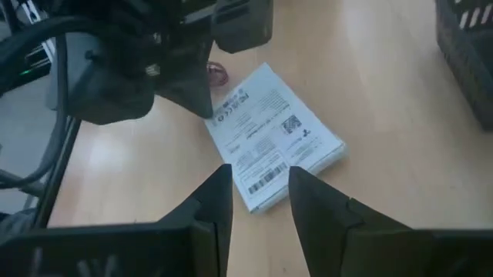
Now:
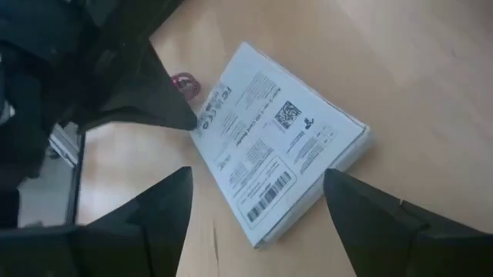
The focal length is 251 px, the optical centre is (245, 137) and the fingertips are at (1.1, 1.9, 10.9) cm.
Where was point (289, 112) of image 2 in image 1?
[293, 123]
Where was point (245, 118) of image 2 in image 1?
[257, 119]
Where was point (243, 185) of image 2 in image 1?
[248, 167]
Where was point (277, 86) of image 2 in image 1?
[287, 102]
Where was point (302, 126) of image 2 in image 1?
[301, 134]
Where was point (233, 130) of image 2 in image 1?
[246, 126]
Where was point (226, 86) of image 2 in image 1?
[244, 92]
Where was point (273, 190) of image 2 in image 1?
[272, 174]
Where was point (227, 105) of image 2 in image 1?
[243, 107]
